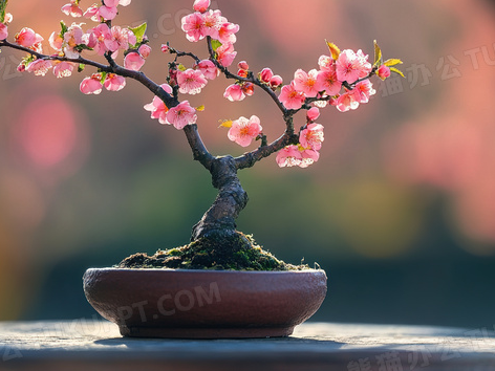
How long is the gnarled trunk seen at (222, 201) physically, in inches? Looks like 2.5in.
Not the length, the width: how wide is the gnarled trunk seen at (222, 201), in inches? Around 0.9in across.
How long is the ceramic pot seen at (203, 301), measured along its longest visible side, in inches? It's 6.7in long.
